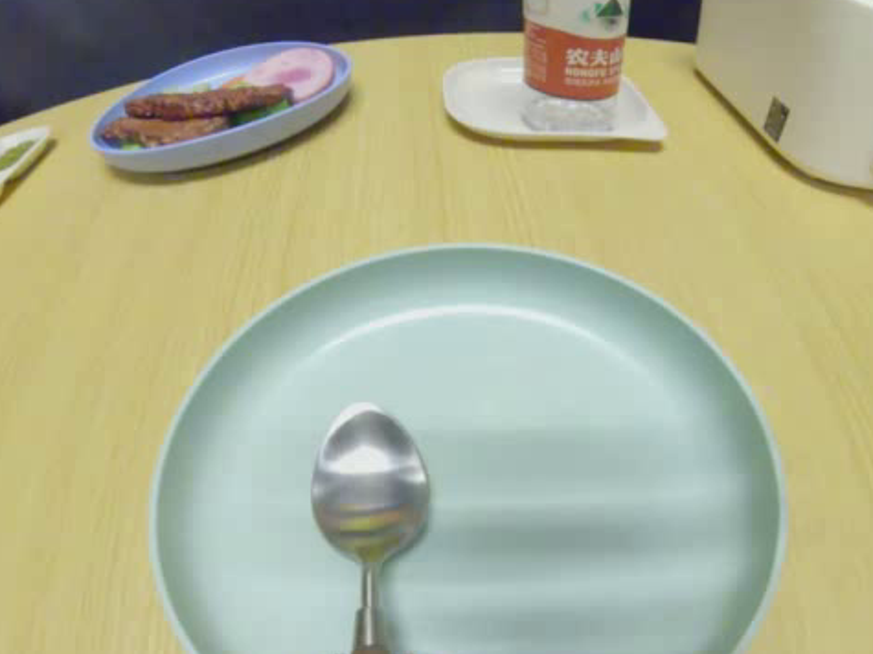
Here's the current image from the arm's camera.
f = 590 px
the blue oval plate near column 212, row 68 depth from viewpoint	42.2 cm
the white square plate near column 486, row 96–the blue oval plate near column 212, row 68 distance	25.0 cm
